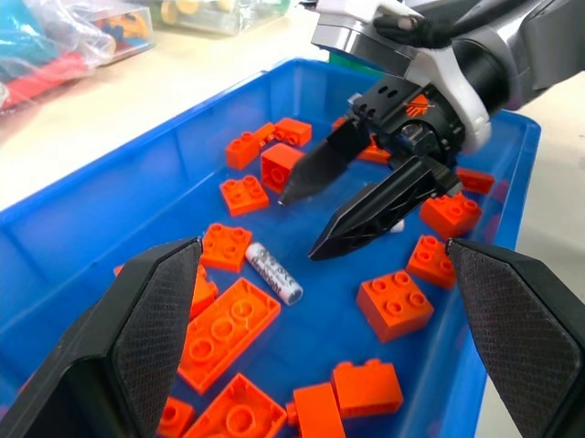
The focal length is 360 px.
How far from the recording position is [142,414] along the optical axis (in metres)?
0.065

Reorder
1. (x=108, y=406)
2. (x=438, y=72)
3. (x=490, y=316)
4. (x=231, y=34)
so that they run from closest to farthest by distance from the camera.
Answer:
1. (x=108, y=406)
2. (x=490, y=316)
3. (x=438, y=72)
4. (x=231, y=34)

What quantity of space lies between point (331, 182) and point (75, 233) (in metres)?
0.163

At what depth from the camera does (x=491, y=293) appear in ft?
0.270

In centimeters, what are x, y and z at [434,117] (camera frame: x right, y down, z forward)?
(7.3, -5.4, 18.2)

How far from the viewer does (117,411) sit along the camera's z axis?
0.061 meters

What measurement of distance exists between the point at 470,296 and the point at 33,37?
455mm

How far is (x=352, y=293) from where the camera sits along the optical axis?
0.715 feet

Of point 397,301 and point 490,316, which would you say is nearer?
point 490,316

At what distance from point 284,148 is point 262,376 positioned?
0.168 m

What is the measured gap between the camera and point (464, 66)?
183 mm

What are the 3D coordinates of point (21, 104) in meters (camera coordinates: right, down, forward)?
(-0.280, -0.124, 0.368)

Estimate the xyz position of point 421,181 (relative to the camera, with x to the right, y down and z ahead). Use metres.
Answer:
(0.066, -0.021, 0.182)

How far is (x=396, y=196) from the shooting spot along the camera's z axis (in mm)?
183

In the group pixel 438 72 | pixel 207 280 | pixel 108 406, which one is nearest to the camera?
pixel 108 406

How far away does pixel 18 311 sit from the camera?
0.643ft

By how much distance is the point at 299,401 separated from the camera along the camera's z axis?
15.8cm

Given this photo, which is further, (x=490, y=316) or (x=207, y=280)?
(x=207, y=280)

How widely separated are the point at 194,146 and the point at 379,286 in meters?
0.168

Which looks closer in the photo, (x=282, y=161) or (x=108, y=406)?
(x=108, y=406)

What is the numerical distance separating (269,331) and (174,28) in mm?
559

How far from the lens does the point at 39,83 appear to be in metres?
0.375

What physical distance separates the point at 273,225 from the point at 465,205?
0.444ft
